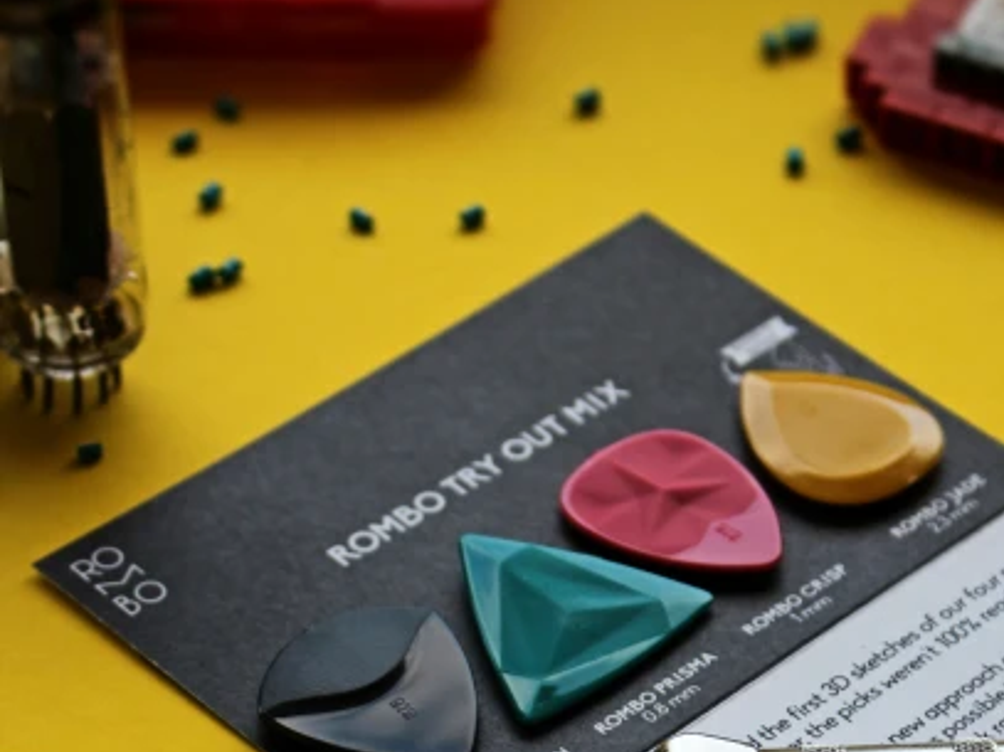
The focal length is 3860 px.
How far does the dark grey guitar pick @ [376, 689] sit from the black card @ [506, 477]? No need to be exact.
0.04 metres.
How far off is the guitar pick @ [568, 620] from whoever took this picture? No need to be exact.
0.49 metres.
In three-dimensional space, how far apart are the point at [627, 161] and the pink guitar pick @ [674, 504]? No need to be exact.
0.07 metres.
Guess how far the dark grey guitar pick @ [376, 689] is from the lens. No need to be exact.
0.48 metres.
In this picture, how far from the camera is the pink guitar pick @ [674, 504]? No need to be exact.
0.50 metres.
What's the depth to the black card @ [506, 477]? No need to be exact.
0.51 metres.
how far away is the point at [87, 395] from the camera in this shot
No need to be exact.
0.52 metres.
What's the depth to the point at [627, 161]? No need to be exact.
0.55 metres.
